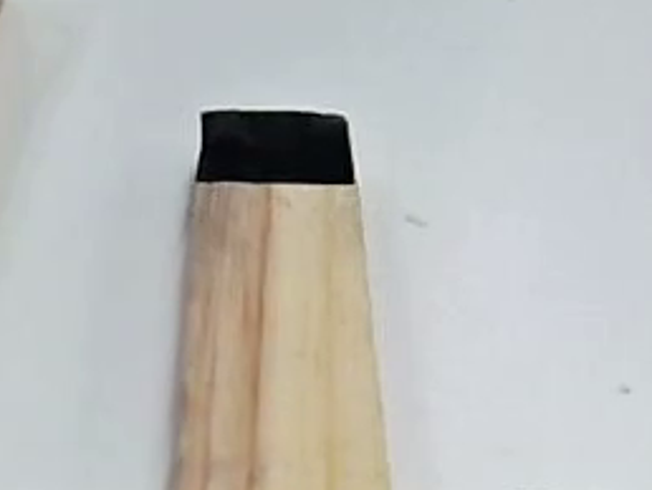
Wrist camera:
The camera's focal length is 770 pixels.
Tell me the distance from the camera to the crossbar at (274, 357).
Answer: 10.8 cm.
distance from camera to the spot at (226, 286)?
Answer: 11.7 cm.
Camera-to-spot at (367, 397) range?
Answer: 10.3 cm.
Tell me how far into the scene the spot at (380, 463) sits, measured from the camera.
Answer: 9.6 cm.
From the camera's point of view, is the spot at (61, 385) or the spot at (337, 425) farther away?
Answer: The spot at (61, 385).
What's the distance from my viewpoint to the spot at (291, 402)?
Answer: 10.3 cm.
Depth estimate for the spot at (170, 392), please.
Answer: 12.2 cm.
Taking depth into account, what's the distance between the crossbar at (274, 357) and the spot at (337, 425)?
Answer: 1.4 cm.
